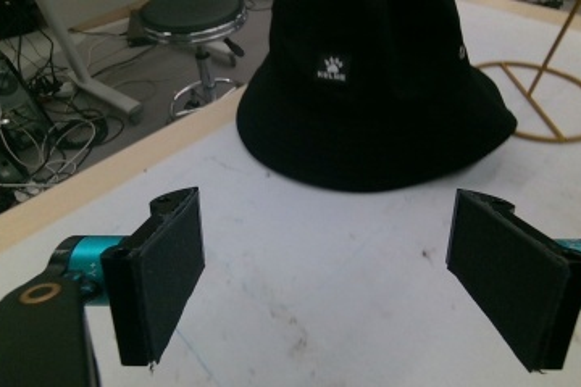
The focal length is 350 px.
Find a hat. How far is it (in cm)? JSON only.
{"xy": [373, 89], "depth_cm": 29.5}
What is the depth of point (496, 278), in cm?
8.3
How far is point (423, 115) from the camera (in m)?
0.301
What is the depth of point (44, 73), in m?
1.640
